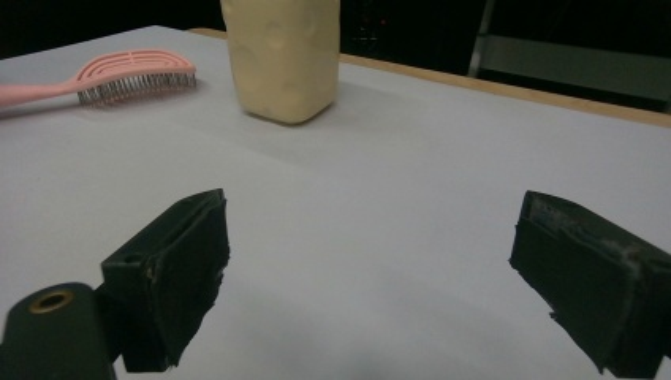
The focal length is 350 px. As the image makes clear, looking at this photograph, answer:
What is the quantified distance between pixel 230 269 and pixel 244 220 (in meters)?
0.04

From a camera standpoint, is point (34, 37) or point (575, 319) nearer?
point (575, 319)

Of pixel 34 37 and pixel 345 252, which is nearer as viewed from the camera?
pixel 345 252

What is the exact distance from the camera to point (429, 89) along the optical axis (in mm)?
400

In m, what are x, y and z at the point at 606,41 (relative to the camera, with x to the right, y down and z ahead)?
(1.067, -0.579, 1.339)

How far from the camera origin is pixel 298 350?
0.505ft

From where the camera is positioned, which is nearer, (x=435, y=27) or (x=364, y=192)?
(x=364, y=192)

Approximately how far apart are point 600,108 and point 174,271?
0.49 metres

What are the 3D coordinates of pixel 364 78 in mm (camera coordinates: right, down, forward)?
(37, -138, 426)

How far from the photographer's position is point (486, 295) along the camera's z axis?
0.18 metres

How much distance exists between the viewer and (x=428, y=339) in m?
0.16

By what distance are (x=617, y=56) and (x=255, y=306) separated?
5.719 feet

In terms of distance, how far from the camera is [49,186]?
0.25 metres

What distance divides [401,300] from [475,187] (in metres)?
0.12

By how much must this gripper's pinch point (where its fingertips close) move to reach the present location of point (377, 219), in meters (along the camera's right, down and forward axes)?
(0.019, 0.013, 0.111)

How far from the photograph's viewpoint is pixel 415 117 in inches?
13.37

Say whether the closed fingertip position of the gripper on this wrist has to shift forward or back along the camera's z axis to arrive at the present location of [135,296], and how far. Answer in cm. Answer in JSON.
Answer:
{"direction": "back", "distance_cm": 5.2}

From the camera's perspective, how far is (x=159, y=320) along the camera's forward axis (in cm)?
6.2

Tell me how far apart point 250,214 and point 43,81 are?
0.37 m

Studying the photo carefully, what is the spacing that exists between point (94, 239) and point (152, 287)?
0.607 feet

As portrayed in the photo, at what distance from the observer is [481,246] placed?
0.20 meters

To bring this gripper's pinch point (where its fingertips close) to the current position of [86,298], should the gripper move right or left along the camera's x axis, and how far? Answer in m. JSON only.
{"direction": "left", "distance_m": 0.051}

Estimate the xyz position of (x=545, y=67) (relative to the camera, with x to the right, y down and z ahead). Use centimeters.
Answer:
(91.5, -53.2, 148.6)

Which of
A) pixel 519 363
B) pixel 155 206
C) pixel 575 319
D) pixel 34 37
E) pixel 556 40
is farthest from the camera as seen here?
pixel 556 40

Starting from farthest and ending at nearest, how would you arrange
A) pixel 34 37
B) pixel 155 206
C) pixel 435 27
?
pixel 435 27, pixel 34 37, pixel 155 206

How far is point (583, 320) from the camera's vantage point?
7.0 centimetres

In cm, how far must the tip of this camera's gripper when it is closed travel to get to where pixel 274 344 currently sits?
8.6
